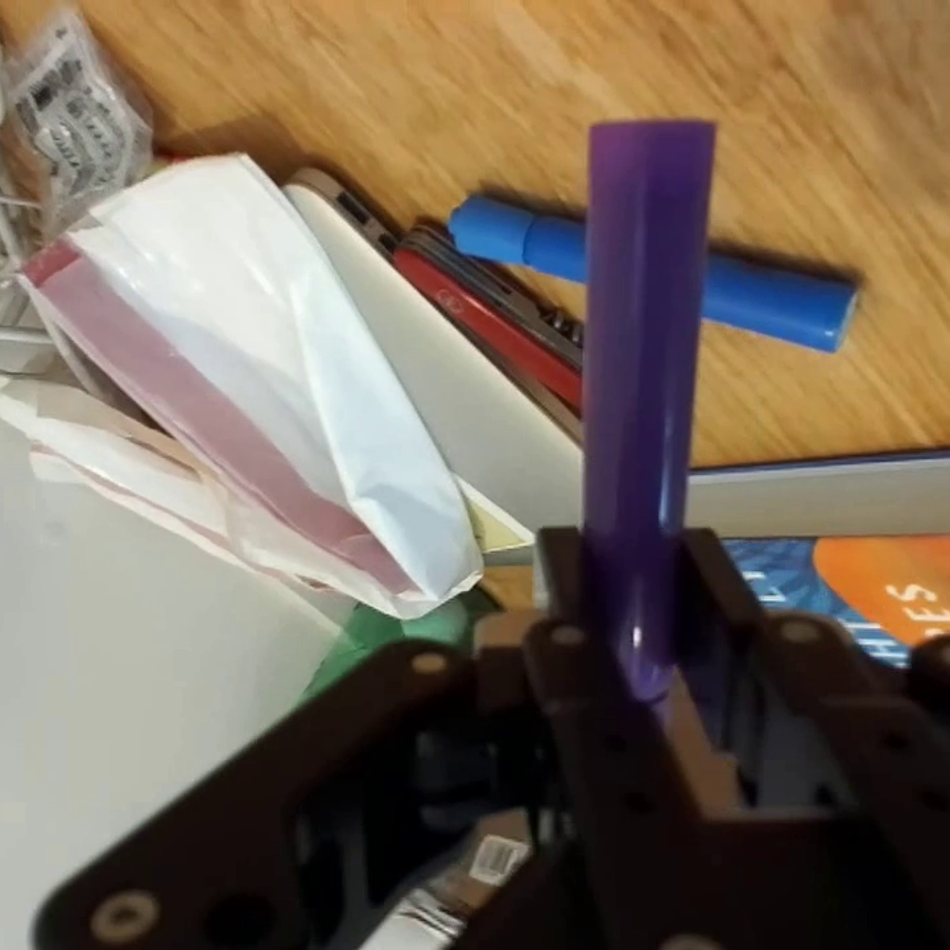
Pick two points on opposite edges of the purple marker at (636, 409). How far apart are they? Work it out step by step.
Actual span ≈ 1.6 cm
Edge pixels: (584, 407), (692, 412)
Apparent span = √((692 − 584)² + (412 − 407)²) = 108 px
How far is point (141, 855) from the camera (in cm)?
8.8
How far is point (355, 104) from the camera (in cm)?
30.1
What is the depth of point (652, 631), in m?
0.153
